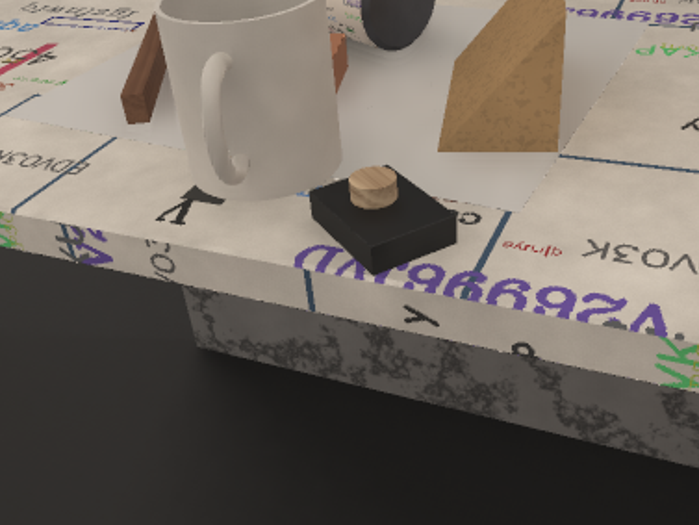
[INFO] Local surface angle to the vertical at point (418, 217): 88°
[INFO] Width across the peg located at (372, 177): 0.9 inches
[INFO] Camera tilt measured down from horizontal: 34°
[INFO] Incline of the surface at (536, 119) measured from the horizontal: 90°
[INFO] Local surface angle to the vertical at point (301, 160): 0°
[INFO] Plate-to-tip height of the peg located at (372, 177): 0.4 inches
